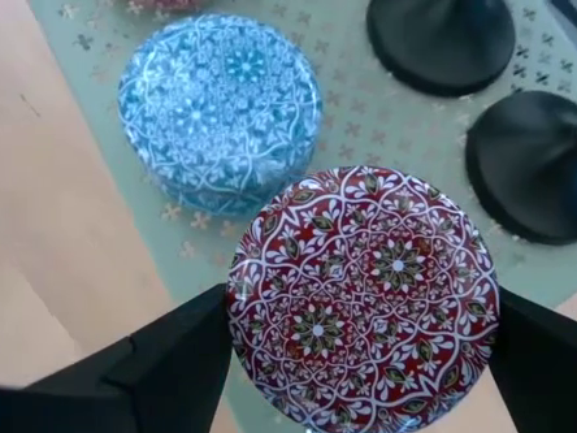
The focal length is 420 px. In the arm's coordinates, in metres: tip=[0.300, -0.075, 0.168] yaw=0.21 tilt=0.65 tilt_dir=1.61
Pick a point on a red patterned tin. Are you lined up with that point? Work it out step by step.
Red patterned tin: at (361, 298)
Going straight down, the gripper lands at: (362, 302)
Offset right in the image: about -0.005 m
Offset up in the image: about -0.002 m
Image right, in the arm's axes = (cos(yaw), sin(yaw)) = (cos(0.21), sin(0.21)) = (0.978, 0.208)
Image up, in the arm's axes = (-sin(yaw), cos(yaw)) = (-0.208, 0.978)
Move = offset right * image right + offset up * image up = -0.005 * (0.978, 0.208) + (-0.002) * (-0.208, 0.978) = (-0.004, -0.003) m
Target = tip + move = (0.300, -0.075) + (-0.004, -0.003) = (0.296, -0.078) m
Distance to move = sqrt((-0.004)^2 + (-0.003)^2) = 0.005 m
Lined up (within 0.02 m)? 0.005 < 0.02, so yes
